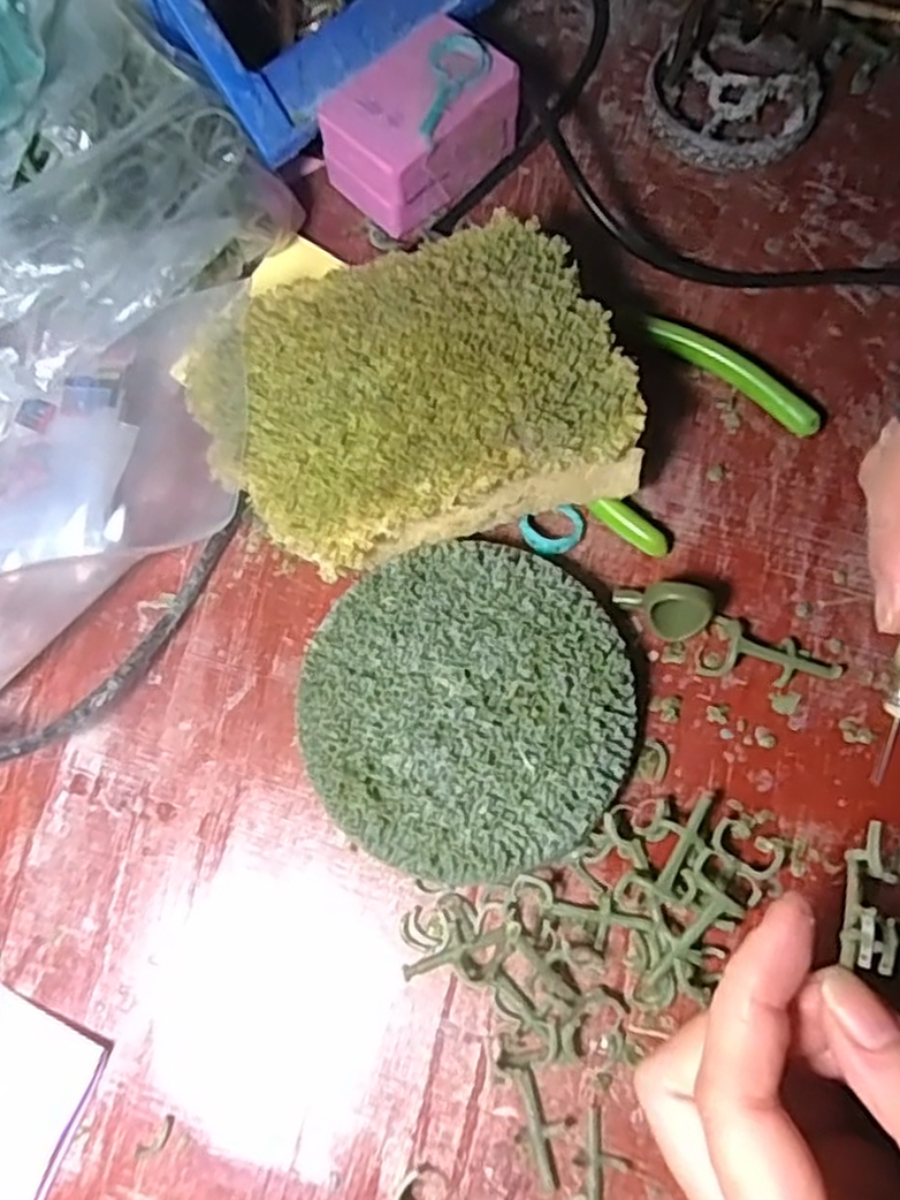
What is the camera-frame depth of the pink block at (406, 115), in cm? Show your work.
Opposite edges: (342, 195), (502, 53)
True span across the view ≈ 8.4 cm
Apparent span = √((502 - 342)² + (195 - 53)²) = 214 px
Focal length ≈ 840 px
Distance = focal length × true span / apparent span = 840 × 8.4 / 214 = 33.0 cm
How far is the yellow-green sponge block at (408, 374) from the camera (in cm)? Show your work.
Opposite edges: (211, 471), (614, 336)
True span across the view ≈ 14.4 cm
Apparent span = √((614 - 211)² + (471 - 336)²) = 425 px
Distance = focal length × true span / apparent span = 840 × 14.4 / 425 = 28.5 cm
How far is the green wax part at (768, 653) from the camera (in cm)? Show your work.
Opposite edges: (711, 625), (842, 674)
True span across the view ≈ 4.6 cm
Apparent span = √((842 - 711)² + (674 - 625)²) = 140 px
Distance = focal length × true span / apparent span = 840 × 4.6 / 140 = 27.6 cm
